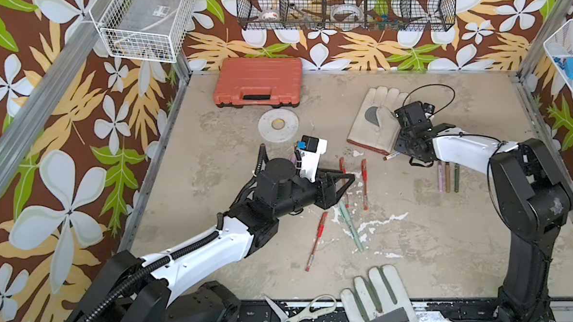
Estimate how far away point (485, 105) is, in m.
1.15
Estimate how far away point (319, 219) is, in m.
0.90
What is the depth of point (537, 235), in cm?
53.3
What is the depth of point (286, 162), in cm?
66.4
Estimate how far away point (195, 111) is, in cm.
112.9
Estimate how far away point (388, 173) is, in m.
0.99
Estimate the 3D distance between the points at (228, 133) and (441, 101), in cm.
67.9
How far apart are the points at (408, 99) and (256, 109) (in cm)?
53.5
